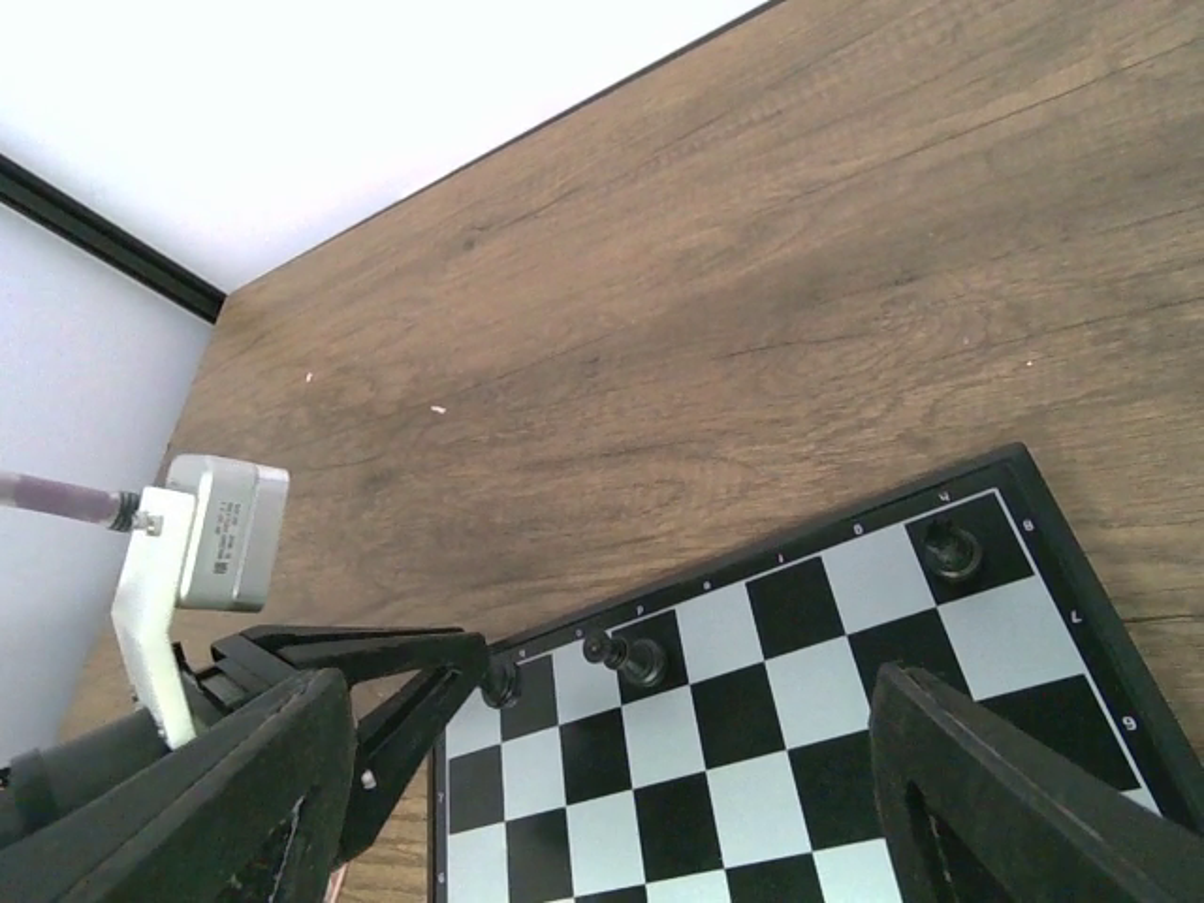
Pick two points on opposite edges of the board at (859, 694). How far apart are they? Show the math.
Actual span ≈ 27.7 cm
Edge pixels: (430, 795), (1123, 633)
Span in pixels = sqrt((1123 - 430)^2 + (795 - 633)^2) = 712 px
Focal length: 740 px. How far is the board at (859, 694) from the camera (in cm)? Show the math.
Distance = focal length * actual span / span in pixels = 740 * 27.7 / 712 = 28.8 cm
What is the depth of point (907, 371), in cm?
30.5
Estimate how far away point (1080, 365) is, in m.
0.267
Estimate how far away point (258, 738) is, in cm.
7.6
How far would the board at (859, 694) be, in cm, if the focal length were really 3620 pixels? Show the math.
Distance = focal length * actual span / span in pixels = 3620 * 27.7 / 712 = 140.8 cm
